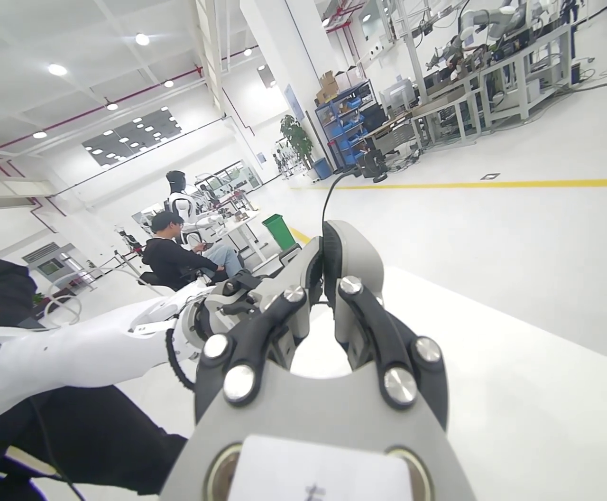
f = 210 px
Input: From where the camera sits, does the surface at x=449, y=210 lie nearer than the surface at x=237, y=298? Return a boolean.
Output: false
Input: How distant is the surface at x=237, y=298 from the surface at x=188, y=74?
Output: I'd say 7.39 metres.
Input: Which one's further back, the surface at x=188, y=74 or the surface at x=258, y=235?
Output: The surface at x=188, y=74 is more distant.
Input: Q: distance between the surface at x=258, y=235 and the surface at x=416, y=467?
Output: It comes to 3.91 metres.
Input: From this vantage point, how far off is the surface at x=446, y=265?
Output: It's about 1.43 metres away.
